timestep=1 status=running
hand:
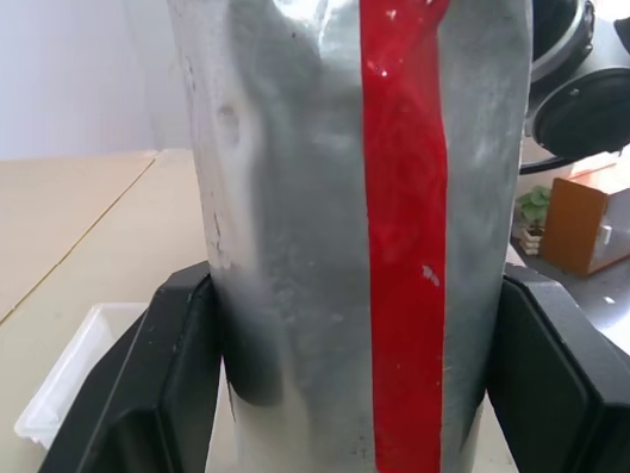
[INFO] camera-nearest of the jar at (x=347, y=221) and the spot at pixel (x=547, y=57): The jar at (x=347, y=221).
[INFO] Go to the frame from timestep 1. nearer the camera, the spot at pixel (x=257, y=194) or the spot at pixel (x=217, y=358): The spot at pixel (x=257, y=194).
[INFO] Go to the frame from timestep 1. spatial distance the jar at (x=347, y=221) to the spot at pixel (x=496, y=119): 2.5cm.
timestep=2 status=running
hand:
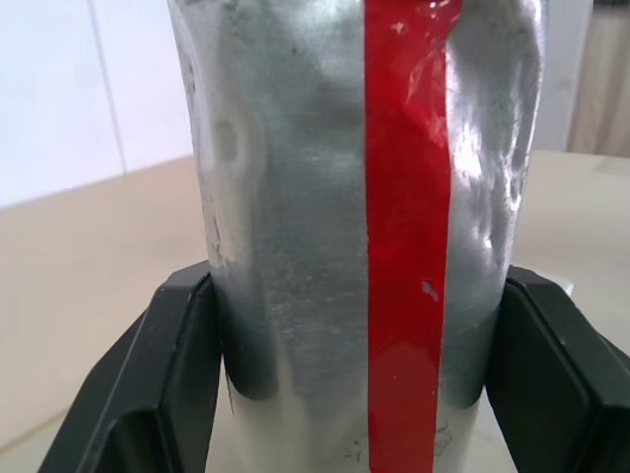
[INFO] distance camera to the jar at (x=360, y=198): 6.1cm.
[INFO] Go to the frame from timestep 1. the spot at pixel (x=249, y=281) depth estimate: 6.9cm.
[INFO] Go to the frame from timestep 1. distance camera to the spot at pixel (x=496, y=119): 6.5cm.
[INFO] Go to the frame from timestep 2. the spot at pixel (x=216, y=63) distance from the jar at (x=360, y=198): 2.6cm.
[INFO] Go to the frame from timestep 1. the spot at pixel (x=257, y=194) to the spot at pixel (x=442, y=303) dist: 3.0cm.
